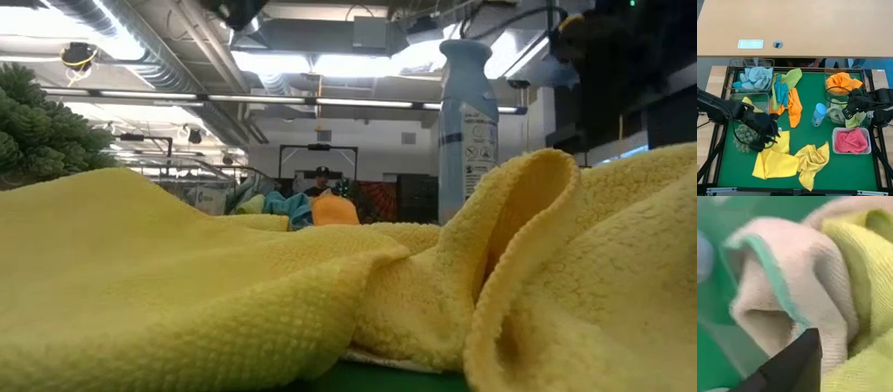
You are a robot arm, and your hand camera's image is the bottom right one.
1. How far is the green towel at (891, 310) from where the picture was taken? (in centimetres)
16.2 cm
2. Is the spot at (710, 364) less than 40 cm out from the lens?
Yes
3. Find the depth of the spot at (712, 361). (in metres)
0.284 m
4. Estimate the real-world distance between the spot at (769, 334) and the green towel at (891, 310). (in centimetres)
7.6 cm
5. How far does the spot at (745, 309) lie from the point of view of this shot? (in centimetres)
18.7 cm
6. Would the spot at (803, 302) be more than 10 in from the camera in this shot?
No
